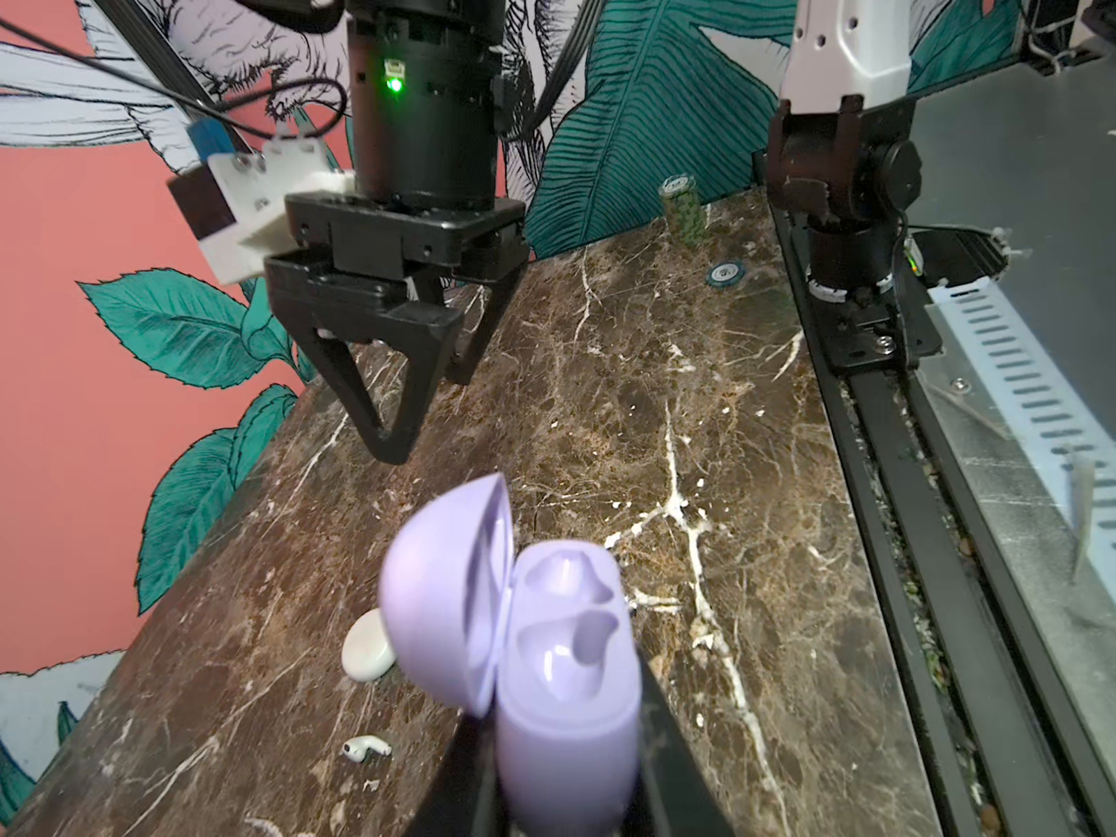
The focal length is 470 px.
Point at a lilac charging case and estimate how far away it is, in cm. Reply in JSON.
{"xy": [515, 635], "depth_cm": 6.6}
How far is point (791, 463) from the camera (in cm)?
33.2
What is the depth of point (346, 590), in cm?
43.1
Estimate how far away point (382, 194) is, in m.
0.178
